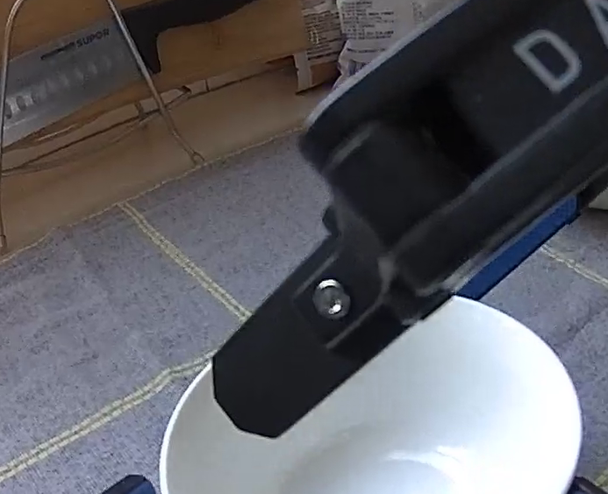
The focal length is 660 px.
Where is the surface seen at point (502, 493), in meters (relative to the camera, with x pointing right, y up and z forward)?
(0.049, -0.061, 0.150)

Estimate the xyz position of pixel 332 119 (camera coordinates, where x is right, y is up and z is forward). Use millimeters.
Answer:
(2, 11, 57)

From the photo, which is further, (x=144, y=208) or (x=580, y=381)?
(x=144, y=208)

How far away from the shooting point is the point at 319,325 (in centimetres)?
9.4

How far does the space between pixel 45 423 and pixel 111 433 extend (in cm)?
3.3

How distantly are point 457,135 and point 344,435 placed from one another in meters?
0.136

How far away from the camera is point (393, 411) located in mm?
179

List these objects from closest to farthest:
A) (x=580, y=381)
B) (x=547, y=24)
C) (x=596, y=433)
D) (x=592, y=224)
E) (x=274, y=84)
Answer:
(x=547, y=24), (x=596, y=433), (x=580, y=381), (x=592, y=224), (x=274, y=84)

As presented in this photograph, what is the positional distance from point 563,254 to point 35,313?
0.277 m

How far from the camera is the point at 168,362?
282 mm

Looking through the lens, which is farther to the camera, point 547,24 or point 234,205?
point 234,205

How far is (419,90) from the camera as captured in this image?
0.058 metres

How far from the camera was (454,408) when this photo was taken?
17.2cm

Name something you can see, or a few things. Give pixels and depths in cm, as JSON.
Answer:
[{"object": "white bowl", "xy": [382, 441], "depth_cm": 17.7}]

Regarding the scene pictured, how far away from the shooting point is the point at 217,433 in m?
0.162

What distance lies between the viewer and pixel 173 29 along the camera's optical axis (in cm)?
41.0

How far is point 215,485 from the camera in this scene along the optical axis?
149 mm

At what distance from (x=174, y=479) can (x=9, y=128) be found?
11.84 inches
